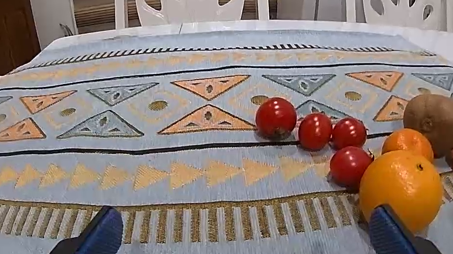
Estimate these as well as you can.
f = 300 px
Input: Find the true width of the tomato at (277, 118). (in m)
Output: 0.03 m.
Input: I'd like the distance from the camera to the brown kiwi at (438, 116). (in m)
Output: 0.21 m.
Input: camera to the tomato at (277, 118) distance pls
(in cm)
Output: 24 cm.
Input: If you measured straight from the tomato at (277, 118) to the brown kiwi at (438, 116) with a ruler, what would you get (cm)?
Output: 14 cm.
